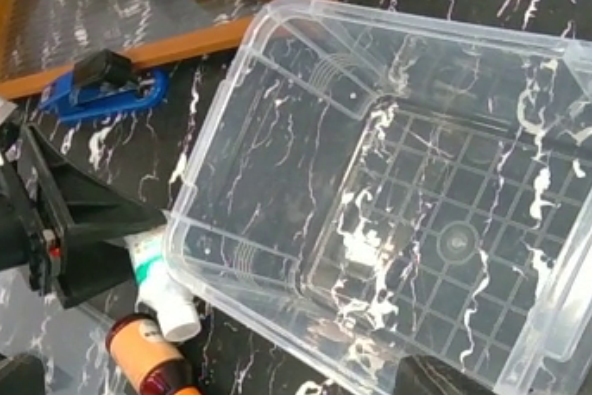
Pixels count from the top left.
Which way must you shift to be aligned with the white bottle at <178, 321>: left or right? The white bottle at <178, 321>? left.
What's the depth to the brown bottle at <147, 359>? The brown bottle at <147, 359> sits about 0.498 m away.
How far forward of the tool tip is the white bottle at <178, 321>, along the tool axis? 0.219 m forward.
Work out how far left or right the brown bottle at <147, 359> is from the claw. Probably 0.067 m to the left.
